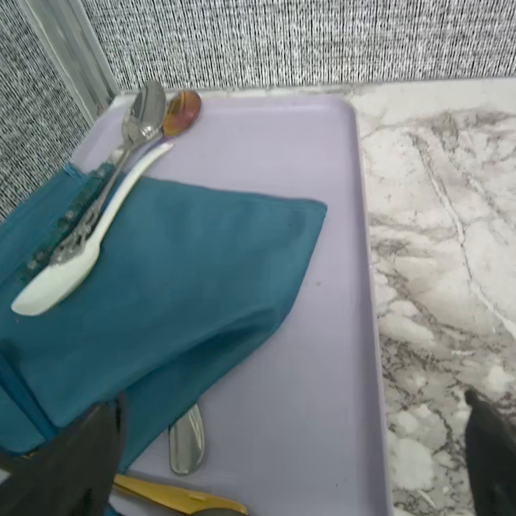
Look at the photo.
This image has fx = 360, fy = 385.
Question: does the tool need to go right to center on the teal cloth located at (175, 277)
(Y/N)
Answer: N

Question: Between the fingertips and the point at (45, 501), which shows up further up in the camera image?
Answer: In the camera image, the fingertips appear further up.

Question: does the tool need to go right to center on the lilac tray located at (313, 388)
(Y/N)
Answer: Y

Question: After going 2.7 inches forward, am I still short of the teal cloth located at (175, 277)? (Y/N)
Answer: Y

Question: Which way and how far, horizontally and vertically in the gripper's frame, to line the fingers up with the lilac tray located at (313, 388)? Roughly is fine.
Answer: The gripper should go 2 centimeters right and 9 centimeters down.

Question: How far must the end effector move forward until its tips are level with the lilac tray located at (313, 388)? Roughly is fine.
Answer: It's 8 centimeters.

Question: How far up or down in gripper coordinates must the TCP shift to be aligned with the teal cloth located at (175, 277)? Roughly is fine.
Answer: Move 6 centimeters down.

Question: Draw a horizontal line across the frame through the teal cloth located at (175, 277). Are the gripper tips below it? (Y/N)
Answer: Y.

